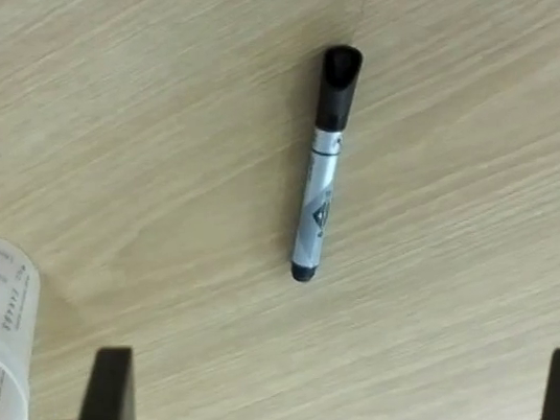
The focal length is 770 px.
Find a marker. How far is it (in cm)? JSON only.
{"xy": [342, 60], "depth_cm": 36.9}
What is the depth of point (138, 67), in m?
0.391
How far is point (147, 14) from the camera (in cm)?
37.7
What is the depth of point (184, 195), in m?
0.431
